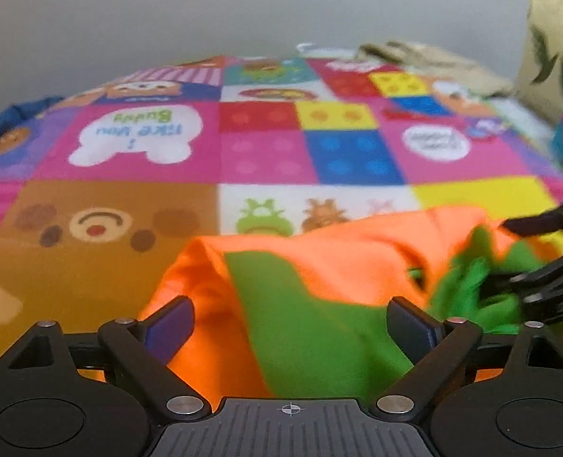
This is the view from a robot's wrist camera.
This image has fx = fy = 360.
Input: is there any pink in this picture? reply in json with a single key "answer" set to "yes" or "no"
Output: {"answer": "yes"}
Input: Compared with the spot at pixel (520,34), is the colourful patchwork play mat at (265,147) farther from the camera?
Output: No
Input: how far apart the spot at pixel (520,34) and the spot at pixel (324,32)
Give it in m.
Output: 0.899
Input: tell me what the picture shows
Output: a crumpled orange and green cloth sits on a bright patchwork surface with cartoon prints, with an open gripper in front and another black gripper at the right.
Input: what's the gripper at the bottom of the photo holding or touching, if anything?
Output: its jaws are open on either side of an orange and green cloth, but it doesn't clearly have a grip on it.
